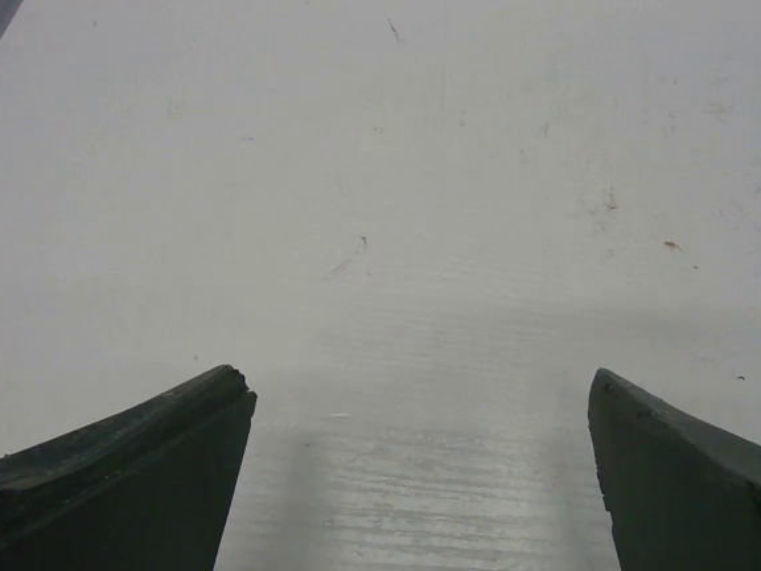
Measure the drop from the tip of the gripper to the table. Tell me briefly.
The tips are 42 millimeters up.
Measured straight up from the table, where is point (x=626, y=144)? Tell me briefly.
Its height is 0 millimeters.
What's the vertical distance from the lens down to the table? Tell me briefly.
The camera is at 183 millimeters.
